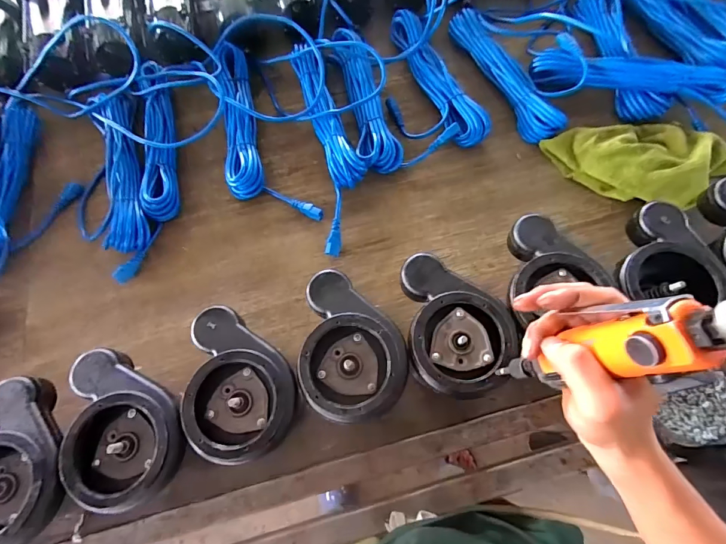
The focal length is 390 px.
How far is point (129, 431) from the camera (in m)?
0.39
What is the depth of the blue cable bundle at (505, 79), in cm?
75.7
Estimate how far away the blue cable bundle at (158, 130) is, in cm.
72.8
